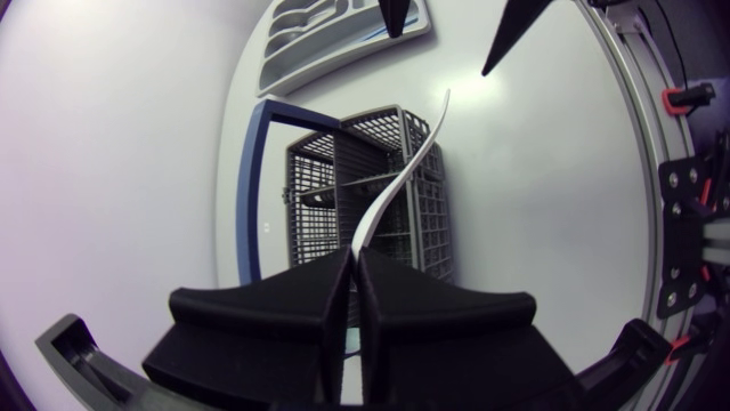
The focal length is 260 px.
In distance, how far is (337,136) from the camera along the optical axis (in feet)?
0.826

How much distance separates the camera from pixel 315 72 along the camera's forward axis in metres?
0.425

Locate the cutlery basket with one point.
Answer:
(326, 182)

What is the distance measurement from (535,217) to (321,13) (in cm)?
55.5

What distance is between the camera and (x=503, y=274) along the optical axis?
241mm

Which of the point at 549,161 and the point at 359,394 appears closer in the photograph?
the point at 549,161

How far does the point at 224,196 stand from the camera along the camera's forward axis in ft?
2.060

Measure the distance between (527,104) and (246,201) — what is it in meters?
0.304

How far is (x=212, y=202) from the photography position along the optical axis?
2.191 ft

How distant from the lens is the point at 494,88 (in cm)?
26.9

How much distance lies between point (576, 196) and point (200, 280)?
81.0 cm

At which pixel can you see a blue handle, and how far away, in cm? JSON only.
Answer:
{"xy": [253, 171], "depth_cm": 16.0}

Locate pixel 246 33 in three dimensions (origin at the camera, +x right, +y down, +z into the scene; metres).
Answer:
(-0.412, -0.586, 0.808)

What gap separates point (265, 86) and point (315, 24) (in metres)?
0.167

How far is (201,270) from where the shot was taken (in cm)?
60.2

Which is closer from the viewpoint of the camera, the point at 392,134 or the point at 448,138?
the point at 392,134

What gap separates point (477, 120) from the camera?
0.280 meters

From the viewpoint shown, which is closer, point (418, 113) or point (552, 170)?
point (552, 170)

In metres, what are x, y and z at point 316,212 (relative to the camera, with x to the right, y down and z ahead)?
(-0.047, 0.033, 0.320)
